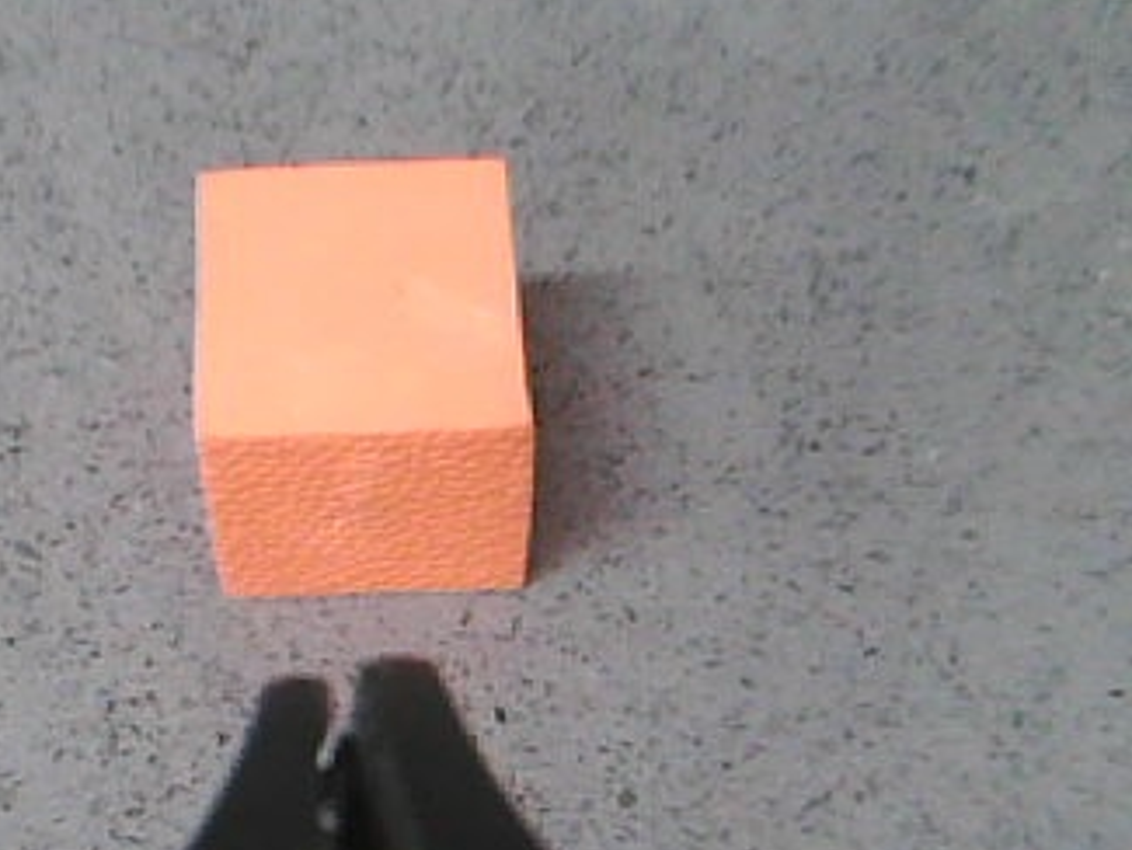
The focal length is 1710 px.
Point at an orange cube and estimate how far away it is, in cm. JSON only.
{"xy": [357, 377], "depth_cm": 29.8}
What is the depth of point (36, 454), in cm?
36.3
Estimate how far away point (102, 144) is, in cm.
41.7
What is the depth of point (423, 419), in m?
0.292
